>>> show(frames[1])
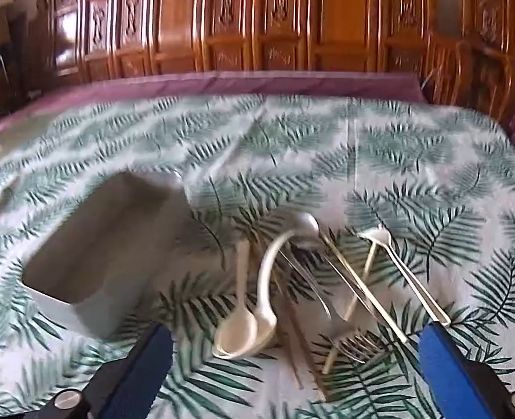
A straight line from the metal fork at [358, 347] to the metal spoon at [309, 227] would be 14.8 centimeters long.
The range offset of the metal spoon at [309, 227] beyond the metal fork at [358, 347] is 11.0 centimeters.
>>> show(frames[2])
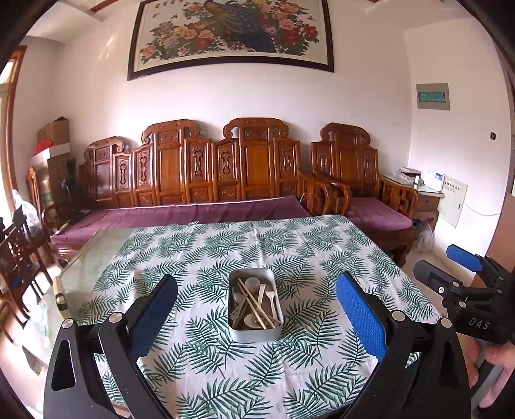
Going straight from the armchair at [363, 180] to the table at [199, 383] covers 185.2 centimeters.
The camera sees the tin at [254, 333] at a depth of 37.0 centimeters.
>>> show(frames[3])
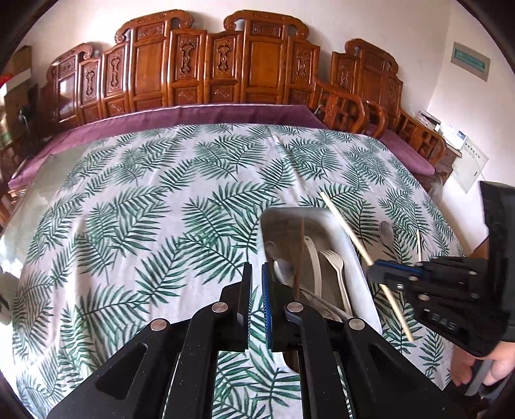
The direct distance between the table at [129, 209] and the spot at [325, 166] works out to 44.5 centimeters.
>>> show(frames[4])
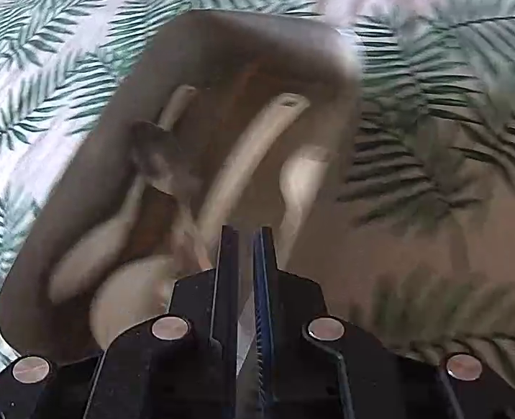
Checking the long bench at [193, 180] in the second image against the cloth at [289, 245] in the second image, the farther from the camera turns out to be the long bench.
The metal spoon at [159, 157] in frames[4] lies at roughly 23.2 centimeters from the camera.
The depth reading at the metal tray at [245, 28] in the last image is 23.6 centimeters.
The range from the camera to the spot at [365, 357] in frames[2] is 31.6 centimeters.
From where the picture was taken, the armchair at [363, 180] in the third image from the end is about 161.0 centimeters away.
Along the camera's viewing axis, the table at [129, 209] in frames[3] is 30.5 centimeters out.
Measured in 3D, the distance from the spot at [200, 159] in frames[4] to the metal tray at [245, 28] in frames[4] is 8.0 centimeters.
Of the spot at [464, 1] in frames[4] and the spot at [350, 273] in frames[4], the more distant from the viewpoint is the spot at [464, 1] in frames[4].
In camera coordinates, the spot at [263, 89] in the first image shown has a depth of 114.9 centimeters.
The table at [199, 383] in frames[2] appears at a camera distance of 28.4 centimeters.
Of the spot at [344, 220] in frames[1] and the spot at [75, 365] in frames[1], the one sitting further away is the spot at [344, 220] in frames[1].
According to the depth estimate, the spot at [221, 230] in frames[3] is 30.3 centimeters from the camera.
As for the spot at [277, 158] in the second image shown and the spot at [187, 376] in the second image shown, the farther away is the spot at [277, 158] in the second image shown.
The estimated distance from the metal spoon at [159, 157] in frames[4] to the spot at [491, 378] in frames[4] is 19.8 centimeters.
